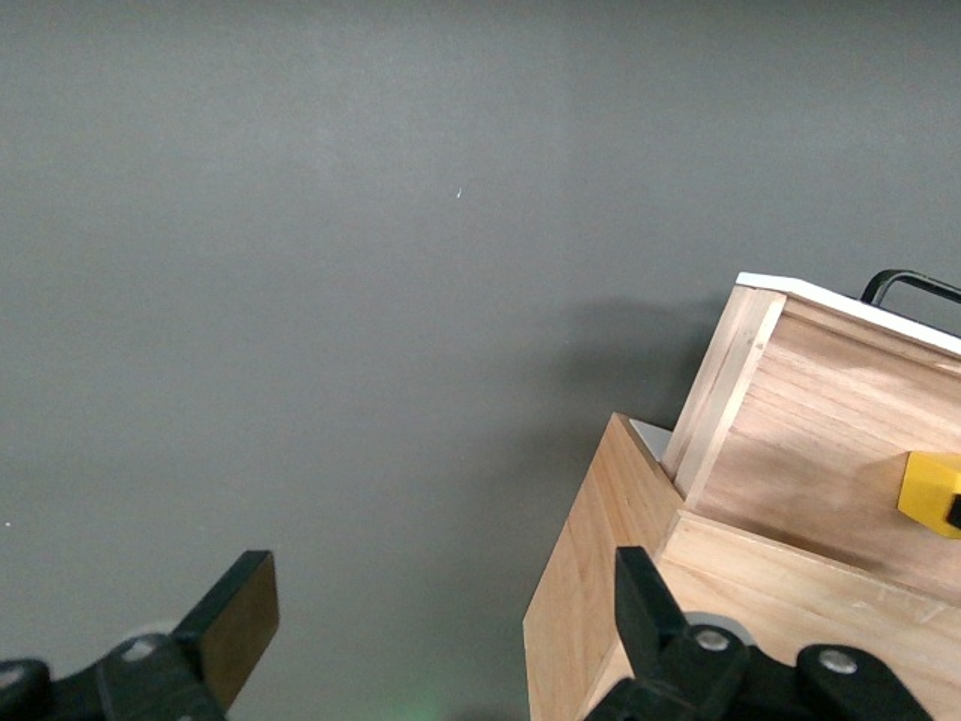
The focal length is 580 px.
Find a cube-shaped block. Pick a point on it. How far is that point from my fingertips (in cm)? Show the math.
Where the fingertips would meet: pixel (448, 587), depth ≈ 16.4 cm
Cube-shaped block: pixel (928, 499), depth ≈ 42.5 cm
Ahead = object depth − fingertip depth = 42.5 − 16.4 = 26.1 cm
Right of the fingertips ≈ 33.8 cm
Down from the fingertips ≈ 3.6 cm
Distance = √(ahead² + right² + down²) = √(26.1² + 33.8² + 3.6²) = 42.9 cm
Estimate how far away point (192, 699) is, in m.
0.087
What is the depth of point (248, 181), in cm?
52.0
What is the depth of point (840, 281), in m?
0.537
